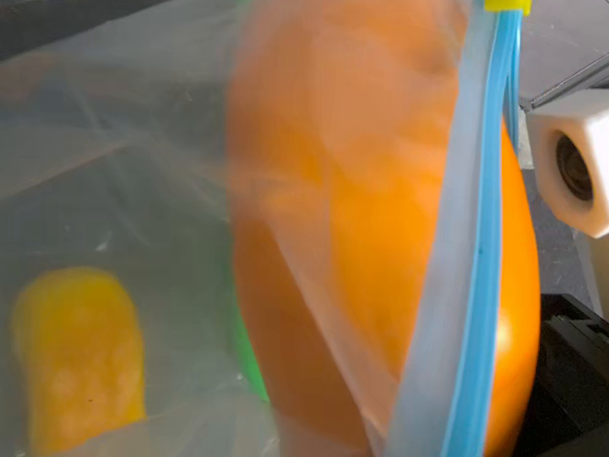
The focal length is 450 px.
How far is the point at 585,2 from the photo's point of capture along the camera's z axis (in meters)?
0.597

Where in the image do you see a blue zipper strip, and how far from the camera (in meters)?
(482, 264), 0.073 meters

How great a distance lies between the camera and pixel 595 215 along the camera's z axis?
0.093m

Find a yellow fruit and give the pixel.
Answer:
[77,359]

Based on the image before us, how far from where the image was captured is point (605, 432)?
0.088 metres

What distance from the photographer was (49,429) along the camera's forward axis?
0.275m

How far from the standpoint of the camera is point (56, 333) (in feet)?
0.891

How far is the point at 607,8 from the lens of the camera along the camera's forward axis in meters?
0.610

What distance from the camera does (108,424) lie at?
0.276m
